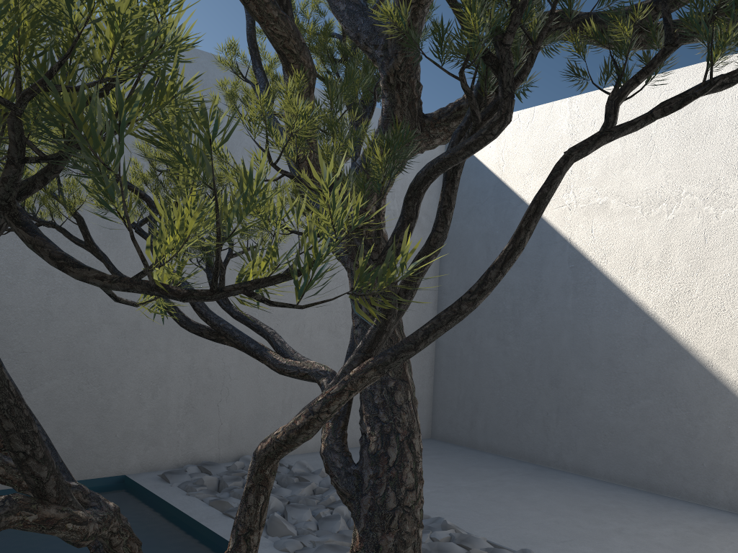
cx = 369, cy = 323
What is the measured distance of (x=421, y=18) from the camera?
1240mm

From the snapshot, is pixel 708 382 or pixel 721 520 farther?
pixel 708 382

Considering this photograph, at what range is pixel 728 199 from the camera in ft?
12.6

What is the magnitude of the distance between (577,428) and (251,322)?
11.4 feet

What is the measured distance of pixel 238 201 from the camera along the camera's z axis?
0.34 meters

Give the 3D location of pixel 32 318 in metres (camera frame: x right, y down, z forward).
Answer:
(-1.90, -0.02, 3.60)

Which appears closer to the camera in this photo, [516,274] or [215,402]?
[215,402]

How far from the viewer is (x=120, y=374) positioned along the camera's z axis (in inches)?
155

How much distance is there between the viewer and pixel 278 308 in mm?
4636

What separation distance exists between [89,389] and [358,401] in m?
2.09

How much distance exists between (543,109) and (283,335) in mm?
2632

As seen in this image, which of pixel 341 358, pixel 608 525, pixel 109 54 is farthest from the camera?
pixel 341 358

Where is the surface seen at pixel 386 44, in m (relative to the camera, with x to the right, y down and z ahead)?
(0.03, -0.55, 1.25)

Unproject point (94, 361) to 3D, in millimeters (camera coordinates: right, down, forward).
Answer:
(-1646, 235, 3826)

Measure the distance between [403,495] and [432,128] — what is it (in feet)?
2.53

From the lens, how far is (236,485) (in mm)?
3803

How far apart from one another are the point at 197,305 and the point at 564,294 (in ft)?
11.8

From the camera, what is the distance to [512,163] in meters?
5.10

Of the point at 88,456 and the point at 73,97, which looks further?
the point at 88,456

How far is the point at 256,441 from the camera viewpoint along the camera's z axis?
4559 mm

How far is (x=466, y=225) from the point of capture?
5.45 metres

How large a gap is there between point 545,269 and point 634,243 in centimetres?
71

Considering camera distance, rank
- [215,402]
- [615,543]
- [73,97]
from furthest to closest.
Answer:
[215,402], [615,543], [73,97]
